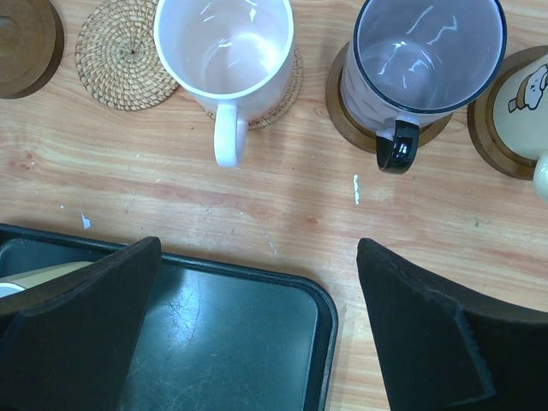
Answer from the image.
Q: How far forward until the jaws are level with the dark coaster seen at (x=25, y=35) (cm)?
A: 23.6cm
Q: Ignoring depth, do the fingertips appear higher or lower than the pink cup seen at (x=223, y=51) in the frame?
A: lower
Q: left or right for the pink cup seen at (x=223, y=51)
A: left
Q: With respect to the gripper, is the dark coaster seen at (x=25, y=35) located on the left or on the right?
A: left
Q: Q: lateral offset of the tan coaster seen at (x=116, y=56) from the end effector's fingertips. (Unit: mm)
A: 136mm left
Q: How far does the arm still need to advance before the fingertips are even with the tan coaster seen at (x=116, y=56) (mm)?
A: 217mm
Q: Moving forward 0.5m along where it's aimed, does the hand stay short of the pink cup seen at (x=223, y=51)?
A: no
